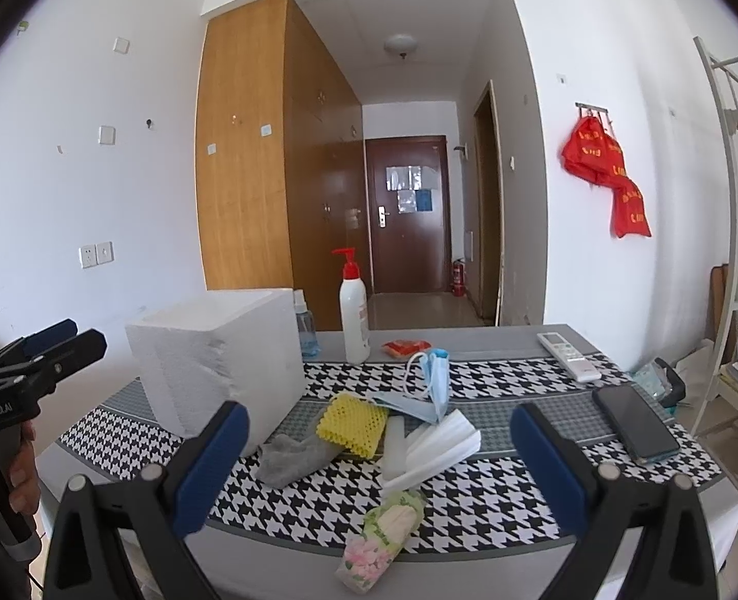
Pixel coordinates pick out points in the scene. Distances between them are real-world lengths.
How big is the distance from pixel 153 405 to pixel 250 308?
20.8 centimetres

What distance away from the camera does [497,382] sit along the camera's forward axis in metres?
0.440

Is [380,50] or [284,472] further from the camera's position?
[380,50]

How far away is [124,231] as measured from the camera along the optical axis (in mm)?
1073

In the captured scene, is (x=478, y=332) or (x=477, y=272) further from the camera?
(x=477, y=272)

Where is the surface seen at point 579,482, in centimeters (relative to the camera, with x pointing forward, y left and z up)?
(5.5, -5.2, -4.5)

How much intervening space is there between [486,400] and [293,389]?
0.889ft

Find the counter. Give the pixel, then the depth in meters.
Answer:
(481, 565), 0.165 meters

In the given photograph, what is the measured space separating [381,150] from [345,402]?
3.907m

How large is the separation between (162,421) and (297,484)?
224 mm

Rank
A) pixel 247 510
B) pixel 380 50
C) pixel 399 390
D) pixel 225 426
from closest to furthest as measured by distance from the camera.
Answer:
pixel 225 426 → pixel 247 510 → pixel 399 390 → pixel 380 50

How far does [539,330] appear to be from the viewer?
24.39 inches

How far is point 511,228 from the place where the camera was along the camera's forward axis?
1831 millimetres

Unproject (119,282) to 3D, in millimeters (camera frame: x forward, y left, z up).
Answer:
(1057, 1096, 93)

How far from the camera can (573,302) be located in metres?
1.308

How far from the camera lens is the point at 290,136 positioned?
4.963ft

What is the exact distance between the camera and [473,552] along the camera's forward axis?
0.180 metres

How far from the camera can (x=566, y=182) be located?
1176 millimetres

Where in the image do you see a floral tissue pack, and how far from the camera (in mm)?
[384,540], 175 mm
